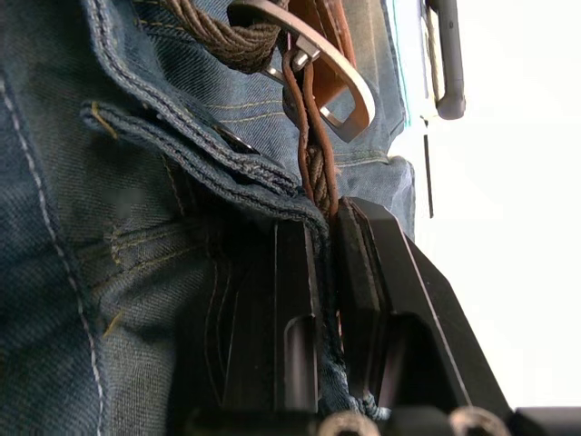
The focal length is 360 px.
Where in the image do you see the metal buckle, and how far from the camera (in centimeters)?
(341, 67), 8.4 centimeters

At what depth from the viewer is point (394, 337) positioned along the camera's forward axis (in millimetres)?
61

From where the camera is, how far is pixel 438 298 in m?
0.062

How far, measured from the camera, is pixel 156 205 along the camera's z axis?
0.097 metres

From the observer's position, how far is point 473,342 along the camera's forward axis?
5.7 centimetres

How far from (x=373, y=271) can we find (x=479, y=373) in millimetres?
23

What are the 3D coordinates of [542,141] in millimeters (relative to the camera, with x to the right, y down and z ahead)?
(411, -122, 578)

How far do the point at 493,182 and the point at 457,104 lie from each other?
0.168 meters

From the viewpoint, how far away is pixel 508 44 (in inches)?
23.07

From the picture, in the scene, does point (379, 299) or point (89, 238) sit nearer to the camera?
point (379, 299)

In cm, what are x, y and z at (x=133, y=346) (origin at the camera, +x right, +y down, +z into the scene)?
(-3.7, 3.1, 8.4)

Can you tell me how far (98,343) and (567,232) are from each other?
27.52 inches

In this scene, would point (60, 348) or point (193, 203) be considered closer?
point (60, 348)

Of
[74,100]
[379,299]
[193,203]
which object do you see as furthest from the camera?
[193,203]

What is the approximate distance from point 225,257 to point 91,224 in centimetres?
3.8

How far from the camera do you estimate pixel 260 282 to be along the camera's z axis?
66 millimetres

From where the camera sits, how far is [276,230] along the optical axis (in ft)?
0.252

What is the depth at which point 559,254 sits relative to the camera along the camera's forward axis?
0.581 meters
